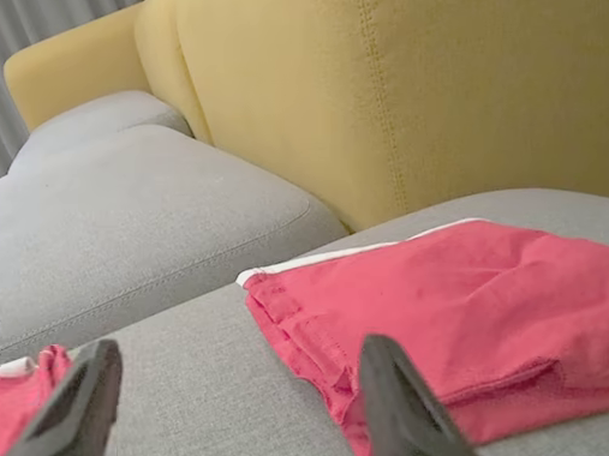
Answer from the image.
Prompt: Estimate depth: the mustard-yellow upholstered backrest at pixel (424, 9). No need to be exact.
Response: About 57 centimetres from the camera.

Prompt: depth from camera for the spot at (193, 207)
No need to be exact.
Response: Close to 72 centimetres.

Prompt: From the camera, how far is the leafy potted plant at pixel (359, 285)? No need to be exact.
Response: The camera can't see the leafy potted plant from here.

Prompt: Find the real distance, not the image one, between the spot at (571, 378) and the spot at (494, 47). No need to be exact.
Response: The distance is about 42 centimetres.

